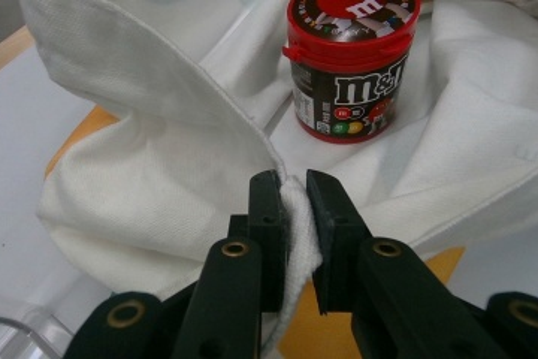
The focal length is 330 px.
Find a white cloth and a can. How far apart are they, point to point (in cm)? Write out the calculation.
White cloth: at (462, 177), depth ≈ 12.3 cm
Can: at (350, 35), depth ≈ 14.6 cm
Offset across the image ≈ 7.4 cm
Depth offset = 14.6 - 12.3 = 2.3 cm
Distance = √(offset across the image² + depth offset²) = √(7.4² + 2.3²) = 7.7 cm
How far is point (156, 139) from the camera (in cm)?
13.7
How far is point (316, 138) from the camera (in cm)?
20.7
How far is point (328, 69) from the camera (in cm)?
15.7
